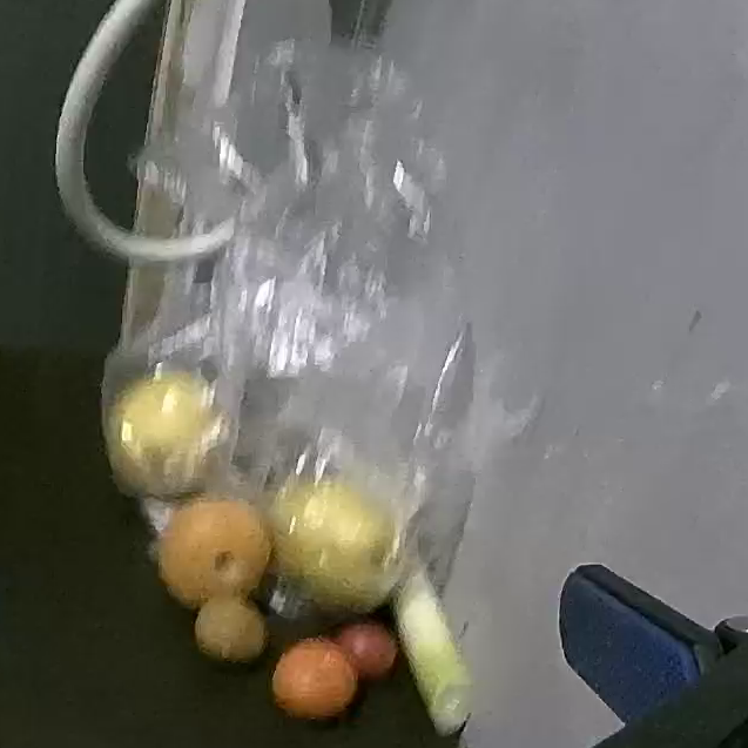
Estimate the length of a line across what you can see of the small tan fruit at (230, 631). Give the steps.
Physical span: about 2.9 cm
Edges: (194, 631), (265, 631)
Span in the image = 265 - 194 = 71 px
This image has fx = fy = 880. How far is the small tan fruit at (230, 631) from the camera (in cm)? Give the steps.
Distance = focal length * physical span / span in the image = 880 * 2.9 / 71 = 35.9 cm
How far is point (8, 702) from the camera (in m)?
0.311
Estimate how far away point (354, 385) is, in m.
0.343
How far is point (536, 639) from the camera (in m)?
0.291
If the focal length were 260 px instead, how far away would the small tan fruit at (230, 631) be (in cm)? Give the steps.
Distance = focal length * physical span / span in the image = 260 * 2.9 / 71 = 10.6 cm
